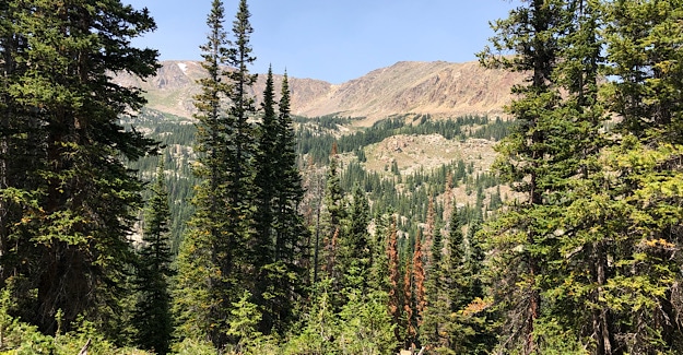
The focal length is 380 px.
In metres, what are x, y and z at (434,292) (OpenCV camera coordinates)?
(11.61, 14.34, 47.47)

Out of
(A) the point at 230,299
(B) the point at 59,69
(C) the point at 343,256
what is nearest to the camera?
(B) the point at 59,69

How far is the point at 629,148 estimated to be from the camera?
11.1 m

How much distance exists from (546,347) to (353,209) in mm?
27319

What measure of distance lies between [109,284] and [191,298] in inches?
385

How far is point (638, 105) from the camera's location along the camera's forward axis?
38.9 ft

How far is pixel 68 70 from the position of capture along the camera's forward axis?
11.0 meters

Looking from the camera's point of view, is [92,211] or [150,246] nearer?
[92,211]

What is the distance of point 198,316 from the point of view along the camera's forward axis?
68.6ft

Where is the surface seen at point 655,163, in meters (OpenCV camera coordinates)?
(8.30, -0.38, 10.05)

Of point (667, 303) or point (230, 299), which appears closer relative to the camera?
point (667, 303)

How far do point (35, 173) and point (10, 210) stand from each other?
1.67 m

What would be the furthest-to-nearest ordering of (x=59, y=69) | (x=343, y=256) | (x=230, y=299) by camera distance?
(x=343, y=256), (x=230, y=299), (x=59, y=69)

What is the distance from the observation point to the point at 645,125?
1170 cm

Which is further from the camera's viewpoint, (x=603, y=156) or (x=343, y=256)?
(x=343, y=256)

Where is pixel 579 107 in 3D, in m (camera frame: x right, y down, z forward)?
(7.68, -2.26, 12.25)

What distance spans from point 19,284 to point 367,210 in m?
37.9

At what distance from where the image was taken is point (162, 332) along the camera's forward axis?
2531cm

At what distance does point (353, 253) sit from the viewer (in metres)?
37.0

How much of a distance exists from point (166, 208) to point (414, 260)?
36.5 m

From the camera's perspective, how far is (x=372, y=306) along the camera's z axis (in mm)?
9422

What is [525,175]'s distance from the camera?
13.0 meters

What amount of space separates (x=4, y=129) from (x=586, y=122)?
1680 cm
